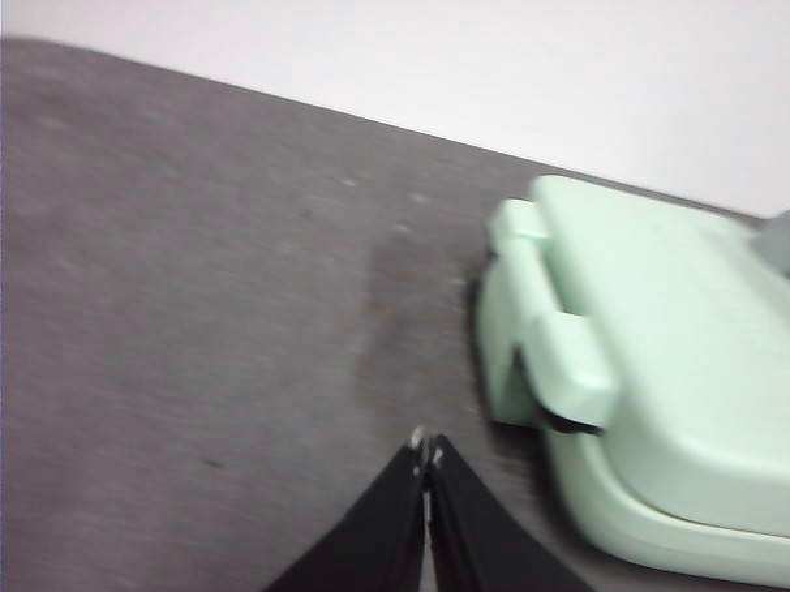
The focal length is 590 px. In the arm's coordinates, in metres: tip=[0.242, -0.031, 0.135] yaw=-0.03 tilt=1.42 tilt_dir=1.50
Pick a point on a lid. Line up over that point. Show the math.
Lid: at (717, 339)
Where the gripper would land: below the image
Gap right in the image ≈ 0.136 m
Gap up in the image ≈ 0.131 m
Image right, in the arm's axes = (cos(yaw), sin(yaw)) = (cos(-0.03), sin(-0.03)) = (1.000, -0.030)
Image up, in the arm's axes = (-sin(yaw), cos(yaw)) = (0.030, 1.000)
Move = gap right × image right + gap up × image up = 0.136 × (1.000, -0.030) + 0.131 × (0.030, 1.000) = (0.140, 0.127) m
Target = tip + move = (0.242, -0.031) + (0.140, 0.127) = (0.382, 0.096) m
Length of the move = √(0.140² + 0.127²) = 0.189 m
Lined up already (within 0.02 m)? 0.189 ≥ 0.02, so no
